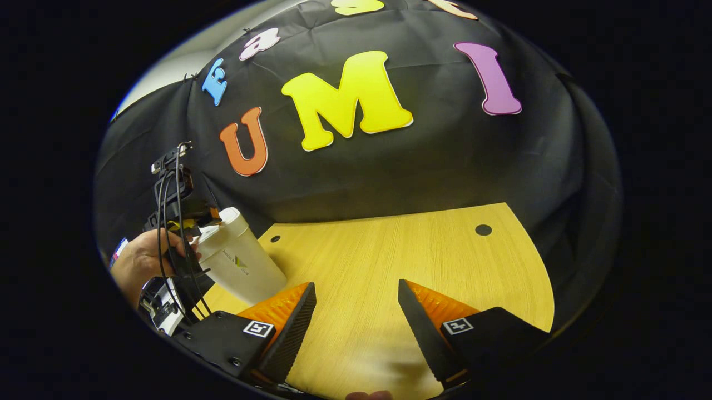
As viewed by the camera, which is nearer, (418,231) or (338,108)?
(338,108)

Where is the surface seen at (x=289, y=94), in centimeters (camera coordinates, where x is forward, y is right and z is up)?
(44.9, -22.0, 41.5)

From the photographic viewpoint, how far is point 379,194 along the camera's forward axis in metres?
0.585

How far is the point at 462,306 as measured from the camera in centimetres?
8.5

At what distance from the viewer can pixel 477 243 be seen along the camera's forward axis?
0.403 metres

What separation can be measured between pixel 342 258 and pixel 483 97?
0.681 m

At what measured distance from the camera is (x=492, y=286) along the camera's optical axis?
26.7cm

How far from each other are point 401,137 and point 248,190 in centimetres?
67.0

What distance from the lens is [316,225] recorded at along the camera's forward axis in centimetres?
73.5

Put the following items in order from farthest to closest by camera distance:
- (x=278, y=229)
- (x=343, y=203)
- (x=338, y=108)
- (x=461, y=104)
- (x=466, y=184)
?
(x=278, y=229)
(x=343, y=203)
(x=466, y=184)
(x=338, y=108)
(x=461, y=104)

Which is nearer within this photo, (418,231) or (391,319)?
(391,319)

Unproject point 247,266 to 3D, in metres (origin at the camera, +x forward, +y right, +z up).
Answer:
(0.367, -0.276, -0.177)

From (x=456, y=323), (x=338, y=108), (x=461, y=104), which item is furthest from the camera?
(x=338, y=108)

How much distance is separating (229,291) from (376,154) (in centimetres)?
61.5

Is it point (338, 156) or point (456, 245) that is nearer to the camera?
point (456, 245)

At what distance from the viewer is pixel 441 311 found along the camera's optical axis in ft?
0.279

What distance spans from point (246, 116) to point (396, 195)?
674 millimetres

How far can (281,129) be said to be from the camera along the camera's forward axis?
20.59 inches

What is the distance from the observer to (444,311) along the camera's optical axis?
84mm

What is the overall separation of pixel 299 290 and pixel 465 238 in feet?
1.562

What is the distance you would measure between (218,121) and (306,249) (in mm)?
782

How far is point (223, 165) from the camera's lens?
26.25 inches

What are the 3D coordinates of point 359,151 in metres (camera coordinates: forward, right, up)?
(0.503, 0.010, 0.179)
